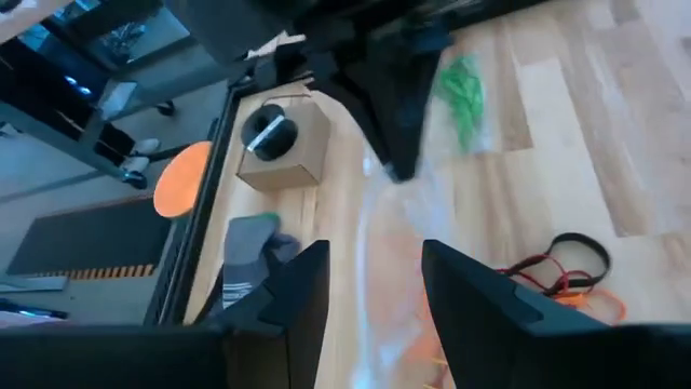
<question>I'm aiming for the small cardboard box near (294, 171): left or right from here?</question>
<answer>Left</answer>
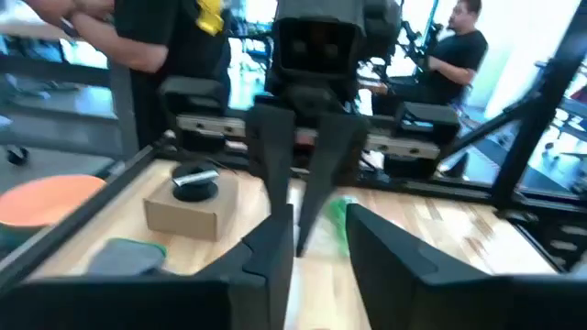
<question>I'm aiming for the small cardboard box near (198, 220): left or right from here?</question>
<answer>Left</answer>
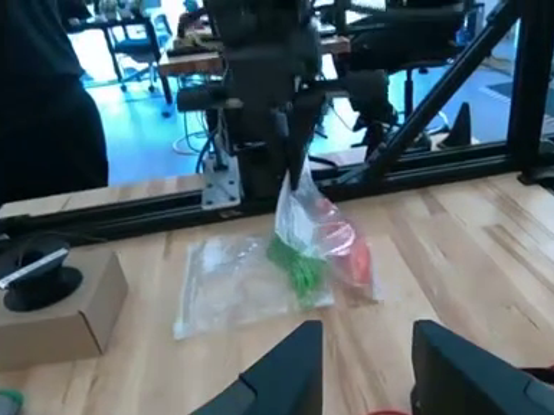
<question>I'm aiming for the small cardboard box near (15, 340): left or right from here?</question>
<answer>Left</answer>
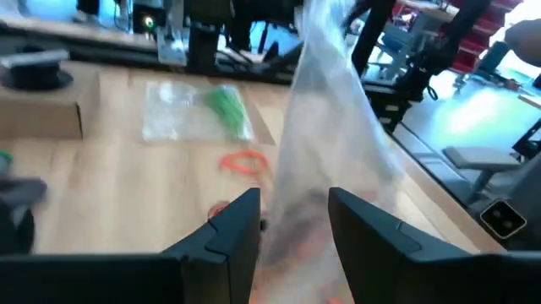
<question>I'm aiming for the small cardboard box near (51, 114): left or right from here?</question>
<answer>Left</answer>
